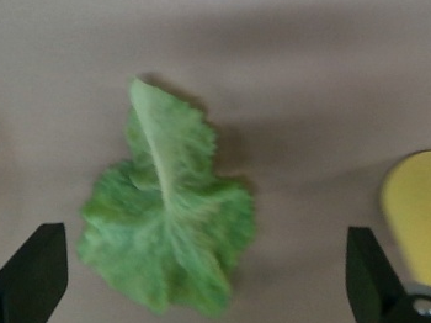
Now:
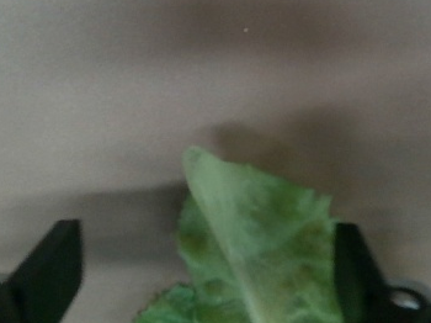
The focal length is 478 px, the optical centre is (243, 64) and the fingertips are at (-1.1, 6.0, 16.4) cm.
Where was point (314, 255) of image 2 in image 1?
[191, 139]
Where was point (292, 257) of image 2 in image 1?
[179, 138]
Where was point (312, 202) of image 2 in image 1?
[189, 110]
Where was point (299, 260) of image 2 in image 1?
[182, 141]
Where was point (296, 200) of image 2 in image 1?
[180, 108]
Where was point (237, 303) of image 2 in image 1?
[152, 166]
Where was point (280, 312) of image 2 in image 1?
[172, 169]
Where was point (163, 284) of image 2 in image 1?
[115, 158]
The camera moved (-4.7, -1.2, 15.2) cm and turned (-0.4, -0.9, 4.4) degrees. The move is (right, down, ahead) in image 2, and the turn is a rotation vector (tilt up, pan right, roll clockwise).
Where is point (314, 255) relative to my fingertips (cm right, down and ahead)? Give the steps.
Match in image 1: (191, 139)
Lens distortion: small
With the camera's turn undone = (191, 139) rotated by (0.4, 0.9, -4.4) degrees = (204, 139)
Parallax in y = 139 - 255 = -116 px
Pixels from centre = 139 - 64 = 75 px
Depth = (focal length · move down - pixels from centre · move ahead) / parallax = (478 · (-1.2) - 75 · 15.2) / (-116) = (-573.6 - 1140) / (-116) = -1713.6 / (-116) = 14.8 cm
Right of the camera = (x - centre x) · depth / focal length = (314 - 243) · 14.8 / 478 = 2.2 cm
Down from the camera = (y - centre y) · depth / focal length = (255 - 64) · 14.8 / 478 = 5.9 cm
Offset = (right, down, depth) - fingertips = (2.2, 5.9, 14.8) - (-1.1, 6.0, 16.4) = (3.3, -0.1, -1.6) cm
Would the fingertips close on that exact spot? maybe
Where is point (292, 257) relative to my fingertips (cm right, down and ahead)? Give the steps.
Match in image 1: (179, 138)
Lens distortion: small
With the camera's turn undone = (179, 138) rotated by (0.4, 0.9, -4.4) degrees = (192, 139)
Parallax in y = 139 - 257 = -118 px
Pixels from centre = 139 - 64 = 75 px
Depth = (focal length · move down - pixels from centre · move ahead) / parallax = (478 · (-1.2) - 75 · 15.2) / (-118) = (-573.6 - 1140) / (-118) = -1713.6 / (-118) = 14.5 cm
Right of the camera = (x - centre x) · depth / focal length = (292 - 243) · 14.5 / 478 = 1.5 cm
Down from the camera = (y - centre y) · depth / focal length = (257 - 64) · 14.5 / 478 = 5.9 cm
Offset = (right, down, depth) - fingertips = (1.5, 5.9, 14.5) - (-1.1, 6.0, 16.4) = (2.6, -0.1, -1.9) cm
Would the fingertips close on that exact spot? maybe
